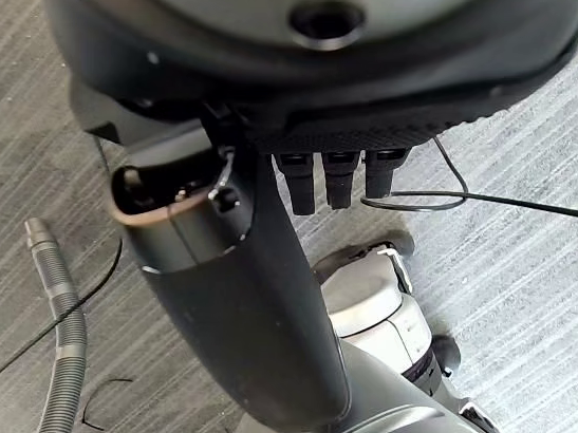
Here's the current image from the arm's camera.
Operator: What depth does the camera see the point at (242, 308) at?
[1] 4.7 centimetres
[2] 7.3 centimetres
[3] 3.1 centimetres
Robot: 2
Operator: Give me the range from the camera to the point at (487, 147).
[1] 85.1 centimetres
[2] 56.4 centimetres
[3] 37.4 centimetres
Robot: 2
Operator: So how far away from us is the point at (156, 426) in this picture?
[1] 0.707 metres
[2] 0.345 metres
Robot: 1
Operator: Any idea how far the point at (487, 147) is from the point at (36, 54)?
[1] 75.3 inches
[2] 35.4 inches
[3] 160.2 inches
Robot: 2
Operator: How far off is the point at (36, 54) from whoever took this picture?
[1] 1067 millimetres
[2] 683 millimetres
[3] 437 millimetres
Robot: 2
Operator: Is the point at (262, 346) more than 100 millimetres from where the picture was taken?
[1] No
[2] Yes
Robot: 1
